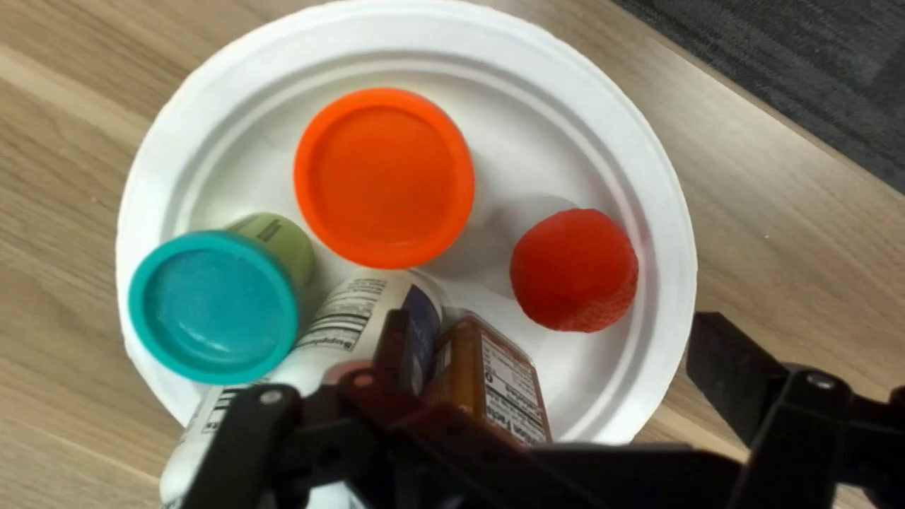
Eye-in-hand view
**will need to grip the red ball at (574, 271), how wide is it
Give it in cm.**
4.4 cm, roughly.

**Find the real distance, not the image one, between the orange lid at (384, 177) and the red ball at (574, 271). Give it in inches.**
About 2.8 in, straight-line.

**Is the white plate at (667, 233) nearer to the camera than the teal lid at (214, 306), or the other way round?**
The teal lid, I think.

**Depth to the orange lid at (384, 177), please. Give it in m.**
Estimated at 0.142 m.

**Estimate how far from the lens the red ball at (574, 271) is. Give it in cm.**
Approximately 17.3 cm.

